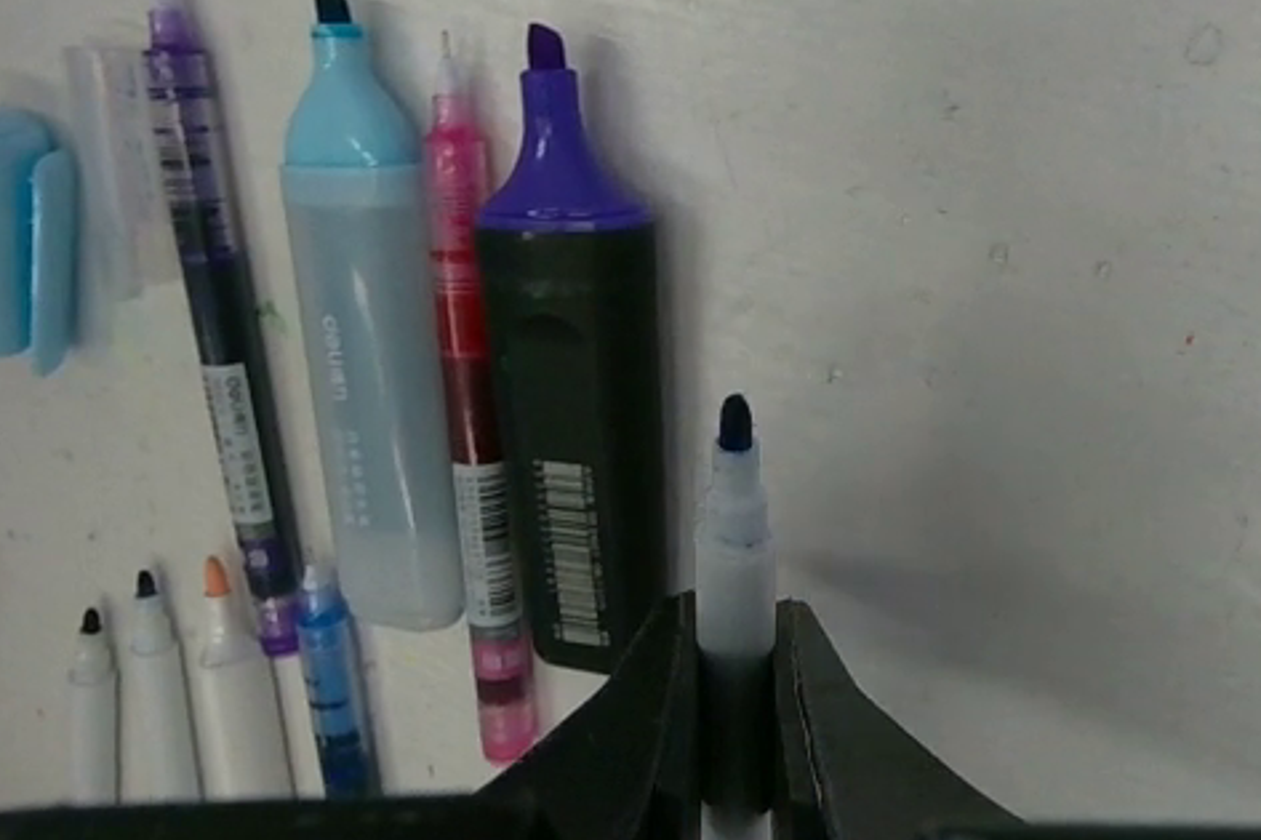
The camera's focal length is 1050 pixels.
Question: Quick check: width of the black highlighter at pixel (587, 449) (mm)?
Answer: 26 mm

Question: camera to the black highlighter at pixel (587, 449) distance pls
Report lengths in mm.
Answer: 154 mm

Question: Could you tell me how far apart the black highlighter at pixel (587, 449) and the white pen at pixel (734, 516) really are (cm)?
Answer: 4.6 cm

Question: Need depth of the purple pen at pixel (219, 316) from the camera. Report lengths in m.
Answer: 0.176 m

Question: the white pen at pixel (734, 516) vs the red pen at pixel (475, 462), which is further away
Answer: the red pen

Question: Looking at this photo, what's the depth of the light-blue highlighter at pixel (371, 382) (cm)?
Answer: 16.4 cm

